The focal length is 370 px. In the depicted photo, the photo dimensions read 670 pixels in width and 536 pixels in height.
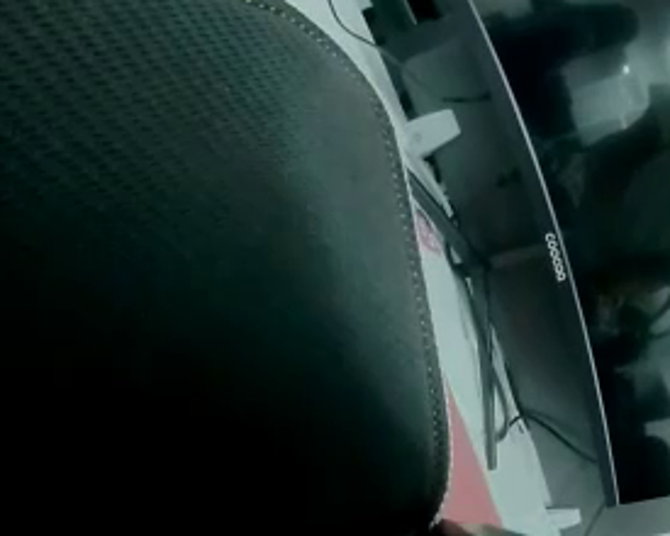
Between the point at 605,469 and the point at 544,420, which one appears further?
the point at 544,420

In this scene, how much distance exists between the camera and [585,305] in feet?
0.922

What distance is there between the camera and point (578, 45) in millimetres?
248

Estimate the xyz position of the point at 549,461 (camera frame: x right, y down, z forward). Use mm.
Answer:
(313, 285, 438)

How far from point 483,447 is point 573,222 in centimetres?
22.2

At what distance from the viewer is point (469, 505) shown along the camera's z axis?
0.722ft

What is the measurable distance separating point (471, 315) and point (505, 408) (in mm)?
148

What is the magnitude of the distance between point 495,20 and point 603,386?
1.147ft

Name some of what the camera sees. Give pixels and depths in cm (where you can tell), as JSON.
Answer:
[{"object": "black woven underside", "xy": [59, 335]}, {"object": "thin stand", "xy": [490, 364], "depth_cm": 34.3}]

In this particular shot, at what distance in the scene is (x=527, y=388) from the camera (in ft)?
1.438

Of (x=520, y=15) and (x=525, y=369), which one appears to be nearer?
(x=520, y=15)

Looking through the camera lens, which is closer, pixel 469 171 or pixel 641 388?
pixel 641 388

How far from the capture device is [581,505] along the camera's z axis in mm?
422

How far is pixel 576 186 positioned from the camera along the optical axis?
0.271m

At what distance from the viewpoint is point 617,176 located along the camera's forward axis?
0.252 metres

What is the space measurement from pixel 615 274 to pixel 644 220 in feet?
0.175

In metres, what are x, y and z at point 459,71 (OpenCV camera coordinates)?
(0.130, -0.228, 0.395)

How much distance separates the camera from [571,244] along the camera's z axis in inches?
11.03
